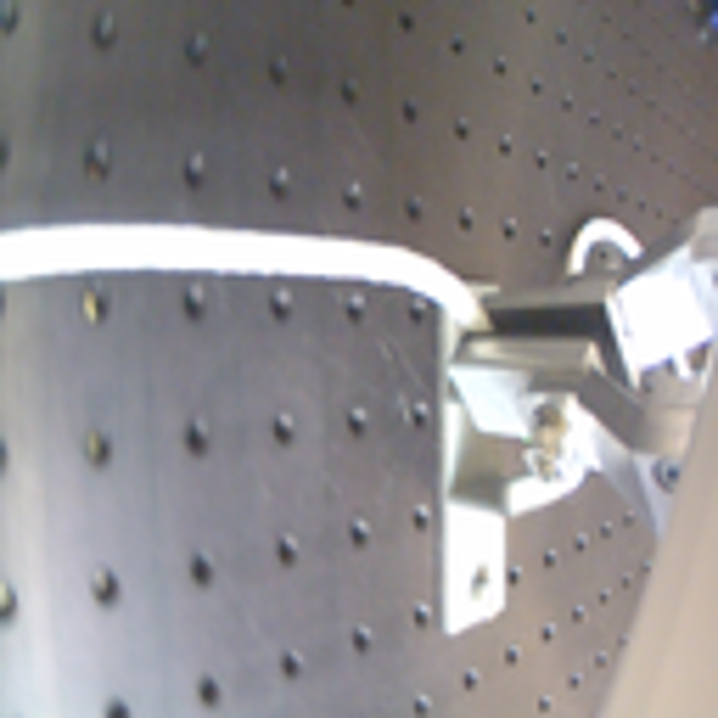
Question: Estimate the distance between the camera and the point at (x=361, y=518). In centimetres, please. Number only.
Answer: 16.4

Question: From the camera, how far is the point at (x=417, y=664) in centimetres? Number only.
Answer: 17.7

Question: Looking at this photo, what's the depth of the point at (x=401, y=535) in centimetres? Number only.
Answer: 17.3

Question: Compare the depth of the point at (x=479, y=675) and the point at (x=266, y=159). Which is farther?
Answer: point at (x=479, y=675)

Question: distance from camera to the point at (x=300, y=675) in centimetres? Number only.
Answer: 15.0

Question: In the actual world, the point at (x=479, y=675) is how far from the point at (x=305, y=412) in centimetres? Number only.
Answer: 10.2

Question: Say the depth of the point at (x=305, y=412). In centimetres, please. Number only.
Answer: 15.4

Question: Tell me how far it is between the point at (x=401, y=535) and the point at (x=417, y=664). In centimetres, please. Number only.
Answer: 3.4

